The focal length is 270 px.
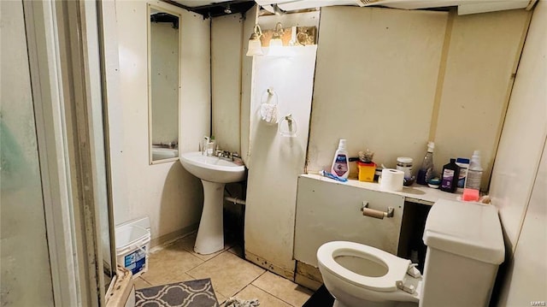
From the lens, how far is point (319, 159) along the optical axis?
1.79 metres

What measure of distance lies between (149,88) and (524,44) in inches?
88.6

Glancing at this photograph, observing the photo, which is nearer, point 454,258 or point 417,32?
point 454,258

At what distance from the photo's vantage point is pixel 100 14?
67 cm

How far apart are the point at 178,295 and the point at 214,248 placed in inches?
20.8

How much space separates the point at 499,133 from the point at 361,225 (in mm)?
862

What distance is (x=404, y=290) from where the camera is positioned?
116cm

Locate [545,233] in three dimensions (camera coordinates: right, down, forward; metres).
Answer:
(0.55, 0.16, 0.55)

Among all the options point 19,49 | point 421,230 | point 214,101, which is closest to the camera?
point 19,49

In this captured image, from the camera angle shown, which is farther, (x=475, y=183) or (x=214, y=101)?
(x=214, y=101)

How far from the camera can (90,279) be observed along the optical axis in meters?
0.57

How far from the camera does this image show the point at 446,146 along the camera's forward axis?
1550mm

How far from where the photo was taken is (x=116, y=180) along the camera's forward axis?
1.75 m

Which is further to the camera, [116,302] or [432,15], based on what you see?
[432,15]

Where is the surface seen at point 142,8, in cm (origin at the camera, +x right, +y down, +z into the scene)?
(-91, -101, 188)

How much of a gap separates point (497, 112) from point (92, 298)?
6.04 ft

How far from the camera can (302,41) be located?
1.70 meters

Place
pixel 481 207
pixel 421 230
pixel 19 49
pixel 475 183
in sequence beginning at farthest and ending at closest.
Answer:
pixel 421 230, pixel 475 183, pixel 481 207, pixel 19 49

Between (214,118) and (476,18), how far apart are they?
1953 mm

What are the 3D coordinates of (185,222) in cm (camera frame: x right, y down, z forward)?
(-80, 63, 245)

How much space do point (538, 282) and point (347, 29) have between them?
1473 mm

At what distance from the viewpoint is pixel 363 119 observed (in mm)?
1687

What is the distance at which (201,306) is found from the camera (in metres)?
1.65
